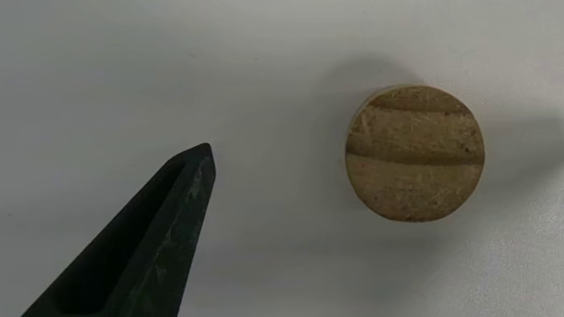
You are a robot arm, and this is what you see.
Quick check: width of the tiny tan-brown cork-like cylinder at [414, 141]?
3.2cm
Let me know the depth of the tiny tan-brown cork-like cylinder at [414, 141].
12.0cm
